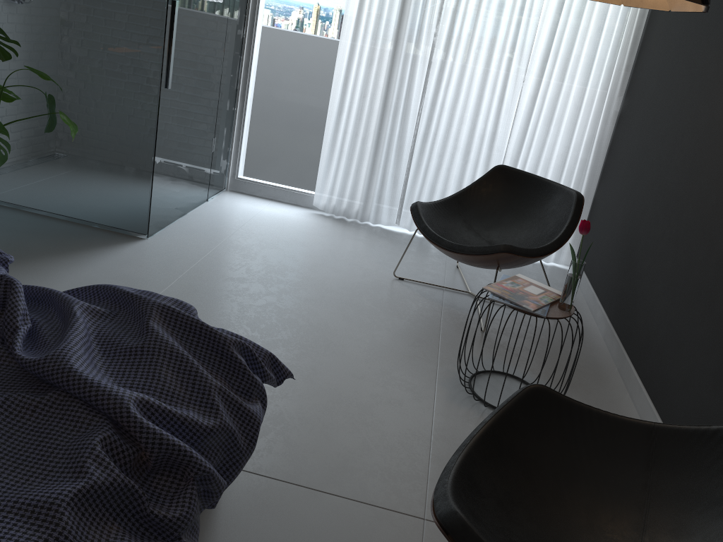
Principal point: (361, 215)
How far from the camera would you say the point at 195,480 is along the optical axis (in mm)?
1133

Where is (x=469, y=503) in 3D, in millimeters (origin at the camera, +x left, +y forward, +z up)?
(-241, 1394, -645)

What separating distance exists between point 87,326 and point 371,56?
306 centimetres

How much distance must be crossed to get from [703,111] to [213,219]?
2.74 m

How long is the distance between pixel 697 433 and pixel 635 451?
0.51ft

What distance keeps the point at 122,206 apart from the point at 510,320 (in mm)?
2178

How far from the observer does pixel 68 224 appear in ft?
11.3

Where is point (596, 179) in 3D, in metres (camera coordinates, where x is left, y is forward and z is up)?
(-1.54, 4.07, 0.23)

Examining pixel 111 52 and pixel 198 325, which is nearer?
pixel 198 325

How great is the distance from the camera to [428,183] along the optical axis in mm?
4289

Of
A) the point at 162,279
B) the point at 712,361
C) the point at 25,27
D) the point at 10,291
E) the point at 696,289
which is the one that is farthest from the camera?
the point at 25,27

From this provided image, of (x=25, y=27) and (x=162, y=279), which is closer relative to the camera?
(x=162, y=279)

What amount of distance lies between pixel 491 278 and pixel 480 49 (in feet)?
4.77

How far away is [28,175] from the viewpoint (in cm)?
345

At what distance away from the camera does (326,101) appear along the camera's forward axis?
4.35m

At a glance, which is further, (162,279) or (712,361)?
(162,279)

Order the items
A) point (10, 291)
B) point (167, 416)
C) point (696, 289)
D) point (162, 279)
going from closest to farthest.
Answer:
point (167, 416)
point (10, 291)
point (696, 289)
point (162, 279)

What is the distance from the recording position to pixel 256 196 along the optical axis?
4.56 meters

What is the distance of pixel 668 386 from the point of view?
7.88ft

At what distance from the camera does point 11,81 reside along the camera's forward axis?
10.9ft

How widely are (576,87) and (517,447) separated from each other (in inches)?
114

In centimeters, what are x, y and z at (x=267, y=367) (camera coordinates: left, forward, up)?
(24, 158, -39)

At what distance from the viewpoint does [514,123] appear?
13.3 ft
